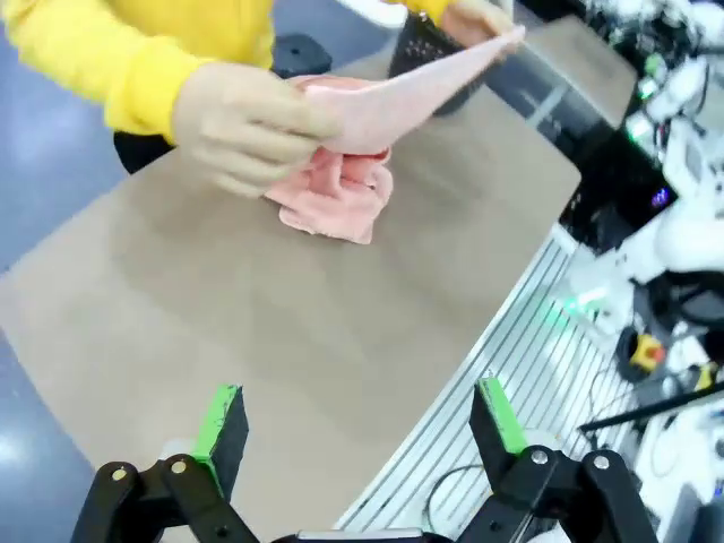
[request] Which object lies further away from the lens, the spot at (156,420) or the spot at (253,253)?
[reply] the spot at (253,253)
[request] the depth at the spot at (194,312)? No need to be exact.
[reply] 54 cm
[request] The spot at (557,61) closer than 70 cm to the lens? Yes or no?
[reply] no
[request] What's the distance to the spot at (66,303) from the camera position? No need to be exact.
[reply] 49 cm
